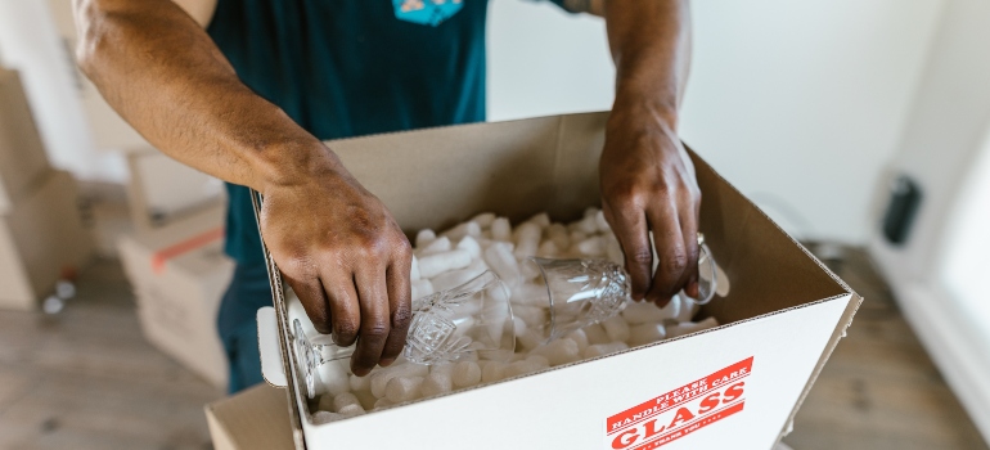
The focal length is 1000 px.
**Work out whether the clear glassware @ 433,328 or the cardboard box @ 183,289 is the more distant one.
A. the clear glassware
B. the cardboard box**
B

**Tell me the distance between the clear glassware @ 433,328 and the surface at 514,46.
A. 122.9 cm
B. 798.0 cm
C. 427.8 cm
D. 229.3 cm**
A

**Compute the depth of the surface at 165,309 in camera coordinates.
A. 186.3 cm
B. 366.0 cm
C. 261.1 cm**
A

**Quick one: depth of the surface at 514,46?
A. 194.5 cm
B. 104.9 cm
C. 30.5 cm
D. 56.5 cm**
A

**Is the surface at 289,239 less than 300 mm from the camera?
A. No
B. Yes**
A

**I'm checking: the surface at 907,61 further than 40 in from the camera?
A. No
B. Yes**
B

